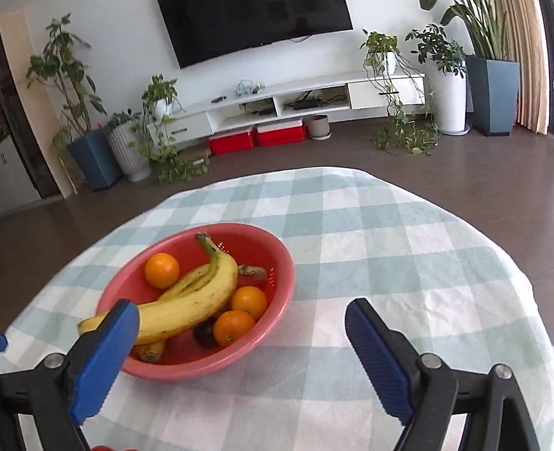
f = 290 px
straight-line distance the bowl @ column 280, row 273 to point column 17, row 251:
9 ft.
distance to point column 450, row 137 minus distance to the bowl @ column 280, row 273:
5 ft.
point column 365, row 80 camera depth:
5 ft.
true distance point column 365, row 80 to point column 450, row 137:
2 ft.
